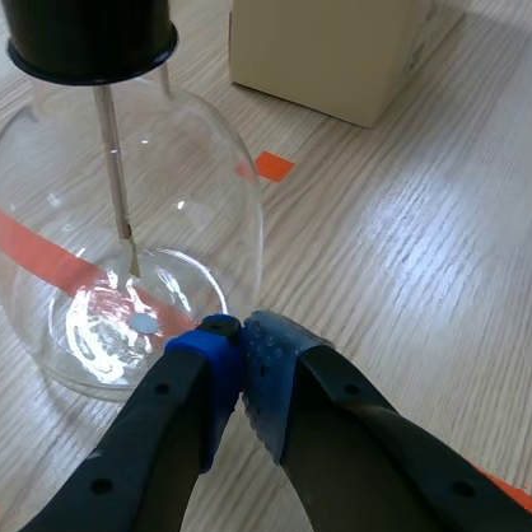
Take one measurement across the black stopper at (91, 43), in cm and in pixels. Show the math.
Actual span ≈ 3.7 cm
Edges: (8, 43), (176, 43)
Span in pixels = 176 - 8 = 168 px
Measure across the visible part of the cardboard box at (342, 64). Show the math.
Actual span ≈ 11.3 cm
Edges: (228, 64), (421, 64)
Span in pixels = 421 - 228 = 193 px
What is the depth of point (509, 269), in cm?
21.7
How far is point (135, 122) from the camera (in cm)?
11.7
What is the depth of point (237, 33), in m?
0.28
